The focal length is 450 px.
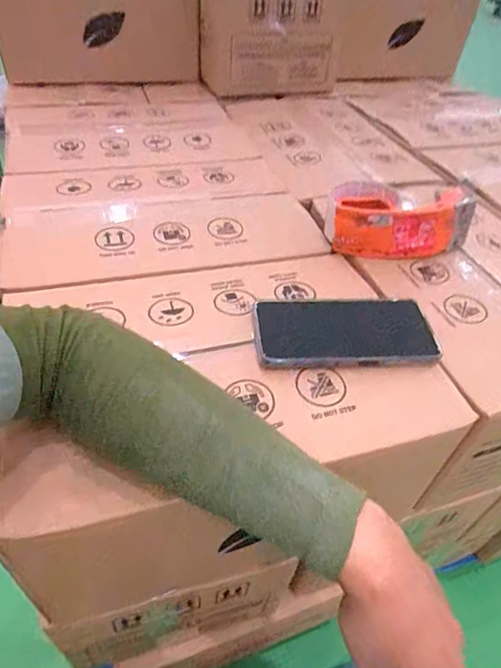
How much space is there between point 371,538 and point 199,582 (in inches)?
8.97

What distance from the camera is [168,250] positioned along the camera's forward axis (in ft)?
1.675

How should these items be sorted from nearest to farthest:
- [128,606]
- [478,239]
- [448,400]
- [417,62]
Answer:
1. [448,400]
2. [128,606]
3. [478,239]
4. [417,62]

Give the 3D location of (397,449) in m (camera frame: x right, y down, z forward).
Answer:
(0.117, 0.091, 0.358)

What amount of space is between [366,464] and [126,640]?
33.7 centimetres

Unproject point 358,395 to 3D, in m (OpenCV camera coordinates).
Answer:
(0.090, 0.051, 0.378)

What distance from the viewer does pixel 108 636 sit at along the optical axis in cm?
45.0

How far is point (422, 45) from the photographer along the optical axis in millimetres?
1039

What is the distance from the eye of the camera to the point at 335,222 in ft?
1.674

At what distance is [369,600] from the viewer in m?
0.268

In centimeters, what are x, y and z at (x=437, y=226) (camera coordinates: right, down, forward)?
(20.5, -11.8, 49.6)

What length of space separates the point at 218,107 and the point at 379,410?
2.199ft

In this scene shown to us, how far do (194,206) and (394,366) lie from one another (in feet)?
1.067

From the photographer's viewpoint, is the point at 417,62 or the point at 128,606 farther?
the point at 417,62

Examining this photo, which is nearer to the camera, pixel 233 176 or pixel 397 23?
pixel 233 176

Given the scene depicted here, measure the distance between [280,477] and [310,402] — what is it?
107 mm

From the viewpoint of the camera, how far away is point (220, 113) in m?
0.799

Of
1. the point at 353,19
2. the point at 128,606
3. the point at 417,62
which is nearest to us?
the point at 128,606

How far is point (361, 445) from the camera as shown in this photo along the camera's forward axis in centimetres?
35.2

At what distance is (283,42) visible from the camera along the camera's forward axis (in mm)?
824

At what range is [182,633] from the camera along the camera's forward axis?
520mm

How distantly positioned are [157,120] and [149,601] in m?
0.692

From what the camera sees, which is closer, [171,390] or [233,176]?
[171,390]
